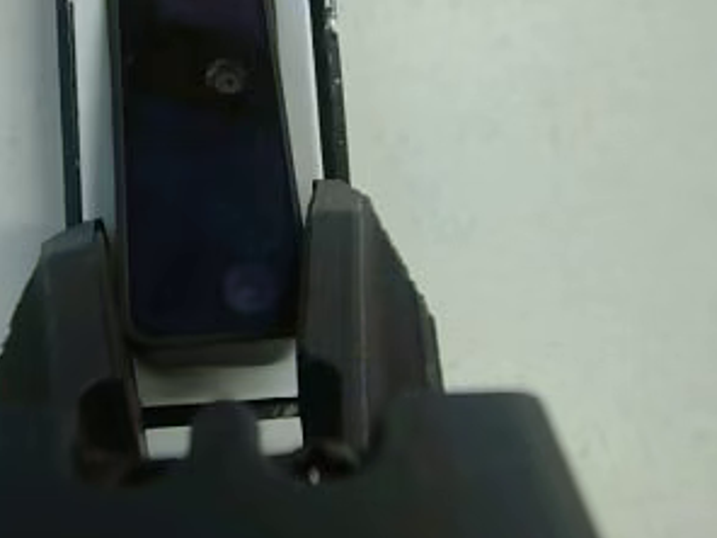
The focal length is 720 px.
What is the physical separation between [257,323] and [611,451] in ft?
0.29

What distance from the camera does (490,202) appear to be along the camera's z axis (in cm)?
15.5

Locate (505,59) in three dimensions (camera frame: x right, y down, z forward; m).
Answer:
(0.031, -0.045, 0.160)

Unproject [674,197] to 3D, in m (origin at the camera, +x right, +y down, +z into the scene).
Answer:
(0.068, -0.016, 0.169)

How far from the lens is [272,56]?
116 millimetres

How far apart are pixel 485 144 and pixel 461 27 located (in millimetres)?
26

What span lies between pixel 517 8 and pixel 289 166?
0.08 metres

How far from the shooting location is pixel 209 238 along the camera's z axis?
107 mm

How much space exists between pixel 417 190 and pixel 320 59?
0.04 meters

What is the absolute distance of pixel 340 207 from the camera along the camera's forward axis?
0.10m

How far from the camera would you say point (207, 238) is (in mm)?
107

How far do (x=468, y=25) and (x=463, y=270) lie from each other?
0.174ft

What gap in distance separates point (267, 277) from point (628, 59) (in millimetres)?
107

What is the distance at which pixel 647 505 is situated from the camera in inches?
6.25

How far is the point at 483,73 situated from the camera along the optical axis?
0.16 m

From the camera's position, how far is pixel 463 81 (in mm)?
157

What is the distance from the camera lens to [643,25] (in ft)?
0.56

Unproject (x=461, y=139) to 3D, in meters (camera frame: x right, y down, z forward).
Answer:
(0.021, -0.027, 0.155)
